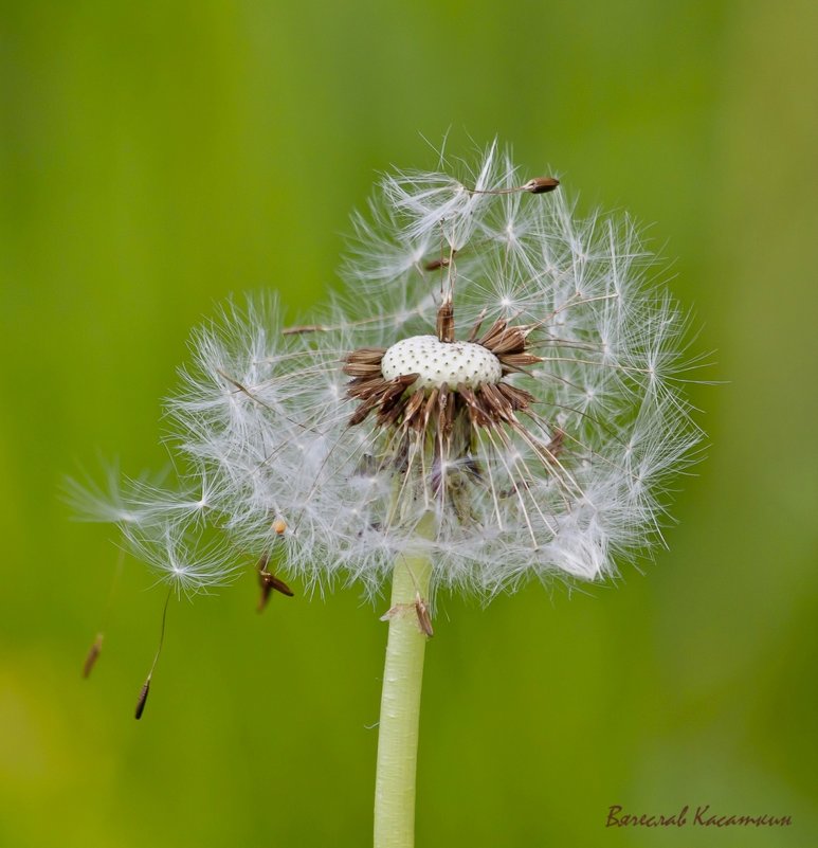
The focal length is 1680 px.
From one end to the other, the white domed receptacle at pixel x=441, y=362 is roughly 1 cm.
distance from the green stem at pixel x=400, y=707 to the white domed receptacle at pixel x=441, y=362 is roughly 3 cm
